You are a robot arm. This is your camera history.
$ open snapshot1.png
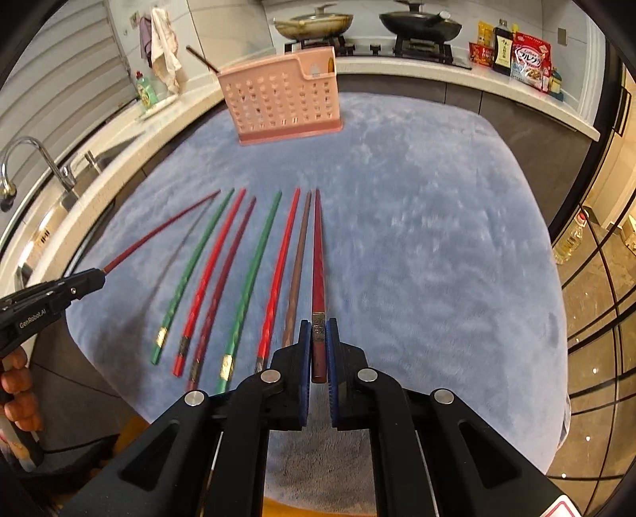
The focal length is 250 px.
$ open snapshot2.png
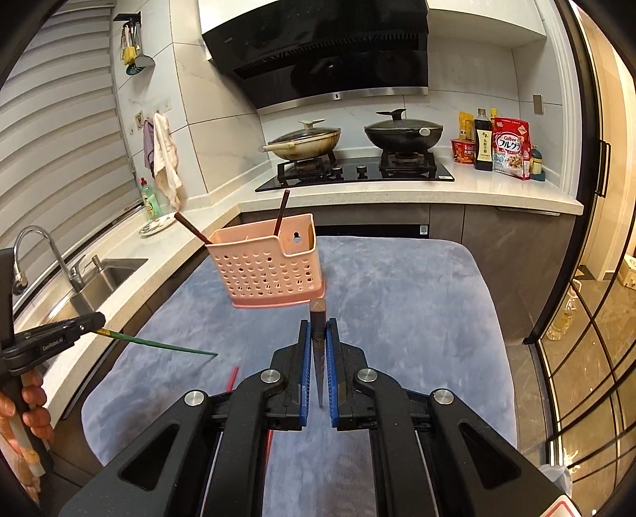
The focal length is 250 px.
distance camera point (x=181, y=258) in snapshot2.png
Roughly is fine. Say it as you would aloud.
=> Six hundred thirty millimetres.
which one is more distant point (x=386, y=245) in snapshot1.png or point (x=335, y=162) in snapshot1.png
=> Point (x=335, y=162) in snapshot1.png.
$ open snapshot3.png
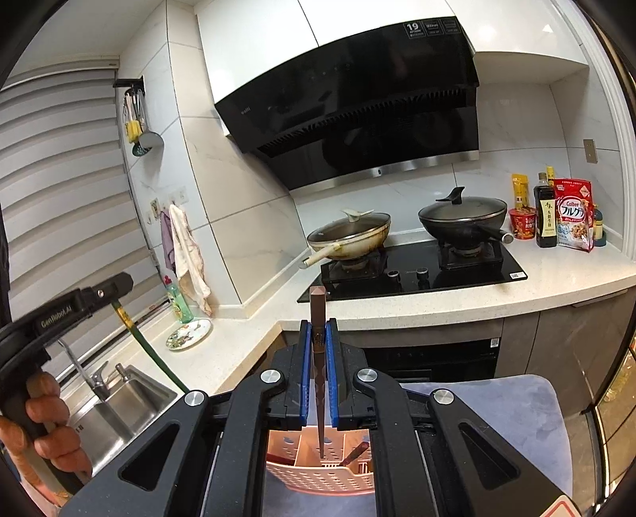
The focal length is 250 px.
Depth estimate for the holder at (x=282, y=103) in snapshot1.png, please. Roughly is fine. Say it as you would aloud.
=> Three hundred twenty-five millimetres.
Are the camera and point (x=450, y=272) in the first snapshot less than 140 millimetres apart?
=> No.
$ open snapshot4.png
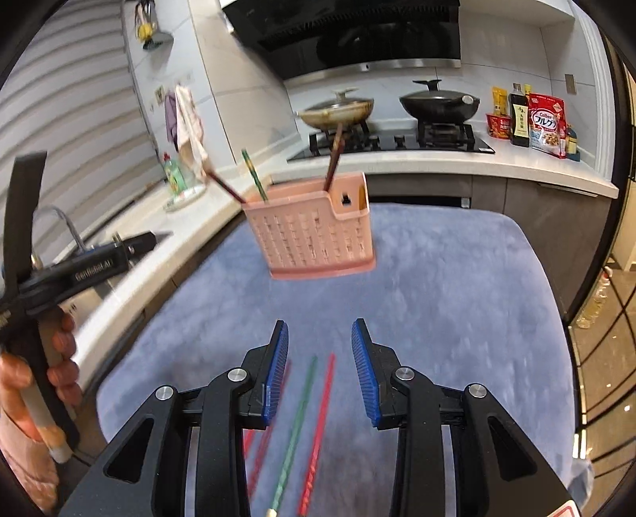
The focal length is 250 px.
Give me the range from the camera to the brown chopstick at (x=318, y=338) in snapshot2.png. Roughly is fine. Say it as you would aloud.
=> One hundred twenty-one millimetres.
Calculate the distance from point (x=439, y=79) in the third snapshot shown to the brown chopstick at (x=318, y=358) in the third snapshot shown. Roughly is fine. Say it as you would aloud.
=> Eight hundred thirteen millimetres.
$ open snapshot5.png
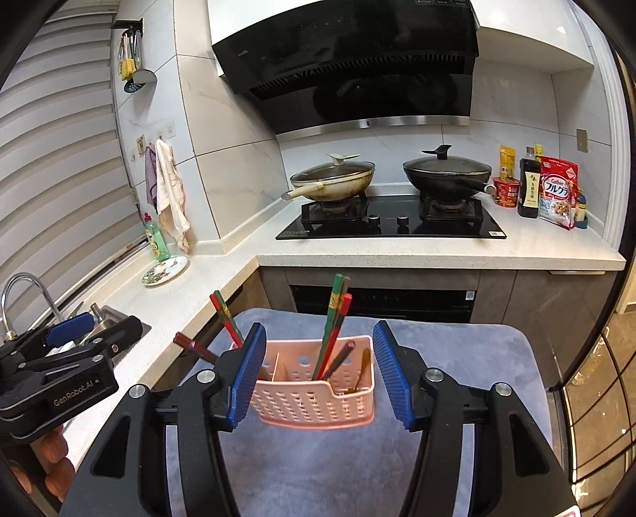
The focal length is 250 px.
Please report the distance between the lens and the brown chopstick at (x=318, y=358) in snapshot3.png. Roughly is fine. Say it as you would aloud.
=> One hundred twenty-one millimetres.
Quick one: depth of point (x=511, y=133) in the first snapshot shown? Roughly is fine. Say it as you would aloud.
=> Five hundred forty-five millimetres.
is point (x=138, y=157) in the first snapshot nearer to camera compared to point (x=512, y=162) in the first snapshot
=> No.
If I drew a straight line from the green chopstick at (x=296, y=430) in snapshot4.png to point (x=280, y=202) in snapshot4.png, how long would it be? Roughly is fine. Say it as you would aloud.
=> Two hundred ninety millimetres.
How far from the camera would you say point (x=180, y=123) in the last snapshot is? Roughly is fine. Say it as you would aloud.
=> Six hundred thirteen millimetres.
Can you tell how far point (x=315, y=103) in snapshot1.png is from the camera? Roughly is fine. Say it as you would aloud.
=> Three hundred thirty millimetres.
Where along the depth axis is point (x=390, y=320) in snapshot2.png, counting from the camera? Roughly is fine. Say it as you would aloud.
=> Three hundred eighty-four millimetres.
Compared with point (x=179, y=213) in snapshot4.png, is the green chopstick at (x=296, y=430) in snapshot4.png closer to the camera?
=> Yes.
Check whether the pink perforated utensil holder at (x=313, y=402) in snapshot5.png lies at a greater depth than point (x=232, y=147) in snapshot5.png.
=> No.
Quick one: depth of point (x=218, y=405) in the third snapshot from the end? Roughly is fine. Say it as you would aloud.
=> Sixty-nine millimetres.
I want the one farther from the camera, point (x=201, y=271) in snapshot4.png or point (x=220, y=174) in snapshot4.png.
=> Point (x=220, y=174) in snapshot4.png.
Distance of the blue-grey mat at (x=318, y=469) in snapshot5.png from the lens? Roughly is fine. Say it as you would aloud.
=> Two hundred sixty-five millimetres.
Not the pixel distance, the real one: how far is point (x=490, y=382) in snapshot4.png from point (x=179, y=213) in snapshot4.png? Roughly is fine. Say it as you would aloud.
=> Nine hundred forty-three millimetres.
